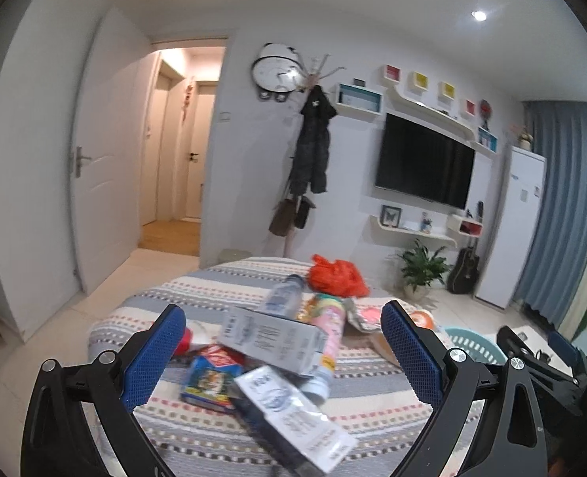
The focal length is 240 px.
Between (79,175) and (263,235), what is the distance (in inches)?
58.13

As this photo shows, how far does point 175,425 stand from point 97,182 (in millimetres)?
1763

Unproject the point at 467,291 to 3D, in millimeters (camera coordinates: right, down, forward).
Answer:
(1968, 596, 2194)

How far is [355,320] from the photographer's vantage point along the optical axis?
1.160 ft

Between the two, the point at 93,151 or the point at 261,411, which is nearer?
the point at 261,411

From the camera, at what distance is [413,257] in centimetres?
191.4

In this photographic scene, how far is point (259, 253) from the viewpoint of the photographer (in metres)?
2.01

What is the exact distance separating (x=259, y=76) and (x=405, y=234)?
182.1 centimetres

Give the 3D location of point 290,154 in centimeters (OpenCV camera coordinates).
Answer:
(-1.8, -64.3, 178.6)

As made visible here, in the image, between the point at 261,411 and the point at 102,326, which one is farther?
the point at 102,326

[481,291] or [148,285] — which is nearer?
[148,285]

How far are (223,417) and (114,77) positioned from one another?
2021mm

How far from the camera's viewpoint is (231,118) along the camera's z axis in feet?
5.47

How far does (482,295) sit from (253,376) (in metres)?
2.85

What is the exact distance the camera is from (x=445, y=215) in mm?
2056

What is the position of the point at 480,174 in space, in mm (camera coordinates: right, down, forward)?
(1999, -670, 1960)

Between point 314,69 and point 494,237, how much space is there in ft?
7.86

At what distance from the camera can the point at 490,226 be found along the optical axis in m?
2.13

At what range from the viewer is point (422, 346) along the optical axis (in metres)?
0.07

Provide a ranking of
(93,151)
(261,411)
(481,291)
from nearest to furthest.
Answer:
(261,411)
(93,151)
(481,291)

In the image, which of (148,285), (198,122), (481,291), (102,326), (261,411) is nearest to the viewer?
(261,411)

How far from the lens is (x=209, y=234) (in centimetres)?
193.2

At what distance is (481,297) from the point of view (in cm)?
204.6
